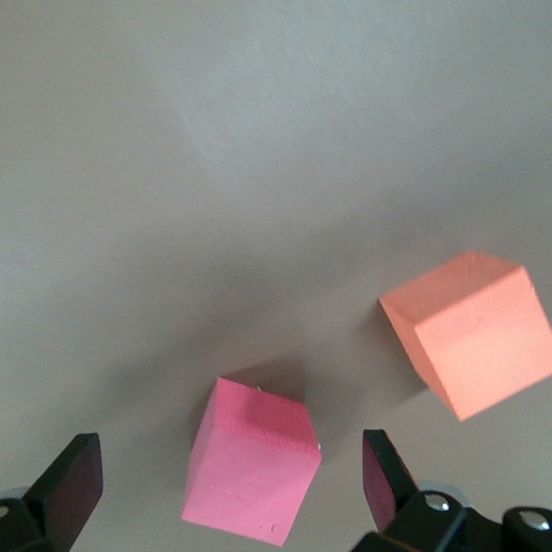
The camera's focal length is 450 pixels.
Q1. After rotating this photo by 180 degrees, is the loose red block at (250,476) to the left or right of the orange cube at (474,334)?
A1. right

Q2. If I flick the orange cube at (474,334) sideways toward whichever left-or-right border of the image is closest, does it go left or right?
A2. right

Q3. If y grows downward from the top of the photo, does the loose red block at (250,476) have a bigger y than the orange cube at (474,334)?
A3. yes

